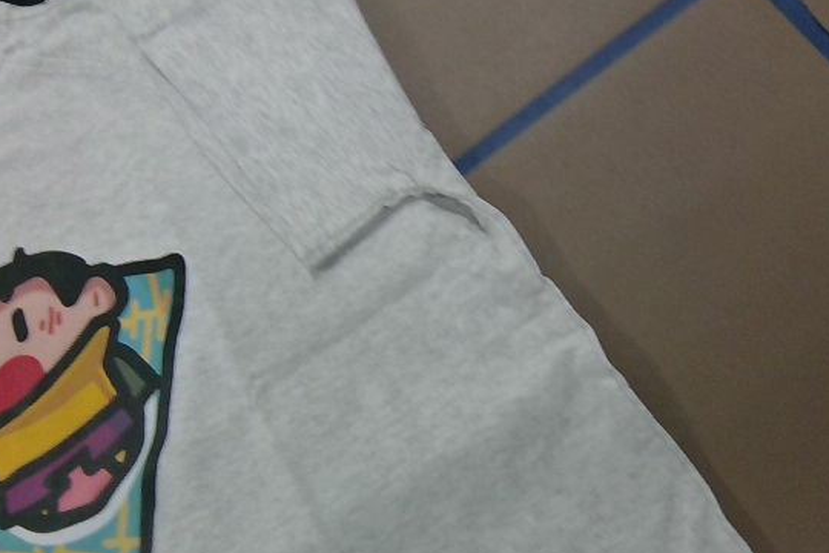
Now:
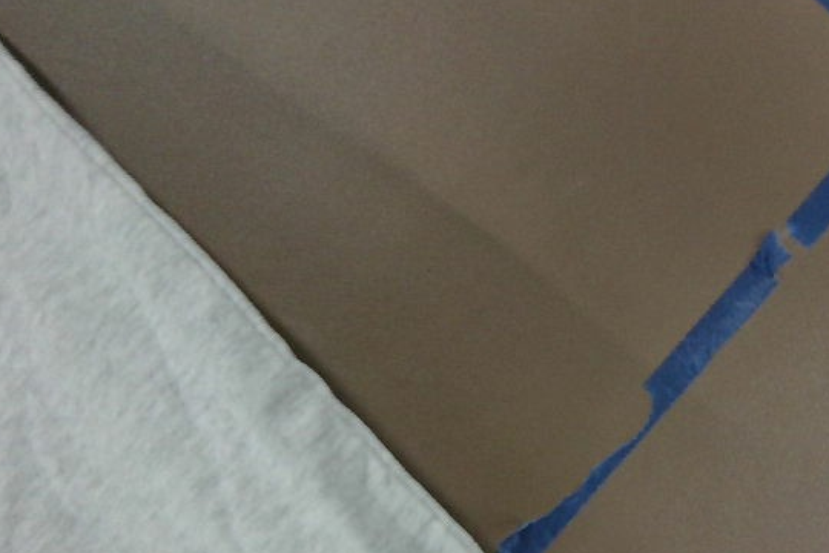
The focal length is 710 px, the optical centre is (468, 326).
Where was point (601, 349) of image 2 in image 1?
out of view
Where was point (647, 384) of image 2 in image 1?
out of view
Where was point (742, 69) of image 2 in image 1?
out of view
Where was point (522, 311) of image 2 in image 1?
out of view
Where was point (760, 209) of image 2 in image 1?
out of view
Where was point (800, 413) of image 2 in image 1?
out of view
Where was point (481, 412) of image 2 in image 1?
out of view
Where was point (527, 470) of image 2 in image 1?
out of view
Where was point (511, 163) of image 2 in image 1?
out of view
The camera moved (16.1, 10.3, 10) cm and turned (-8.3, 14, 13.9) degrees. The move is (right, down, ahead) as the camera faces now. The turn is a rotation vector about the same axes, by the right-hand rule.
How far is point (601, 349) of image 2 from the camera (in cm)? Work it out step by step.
In image 1: out of view, so can't triangulate
Depth: about 20.3 cm
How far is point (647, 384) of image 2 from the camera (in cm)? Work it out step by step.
In image 1: out of view, so can't triangulate
Depth: about 20.3 cm
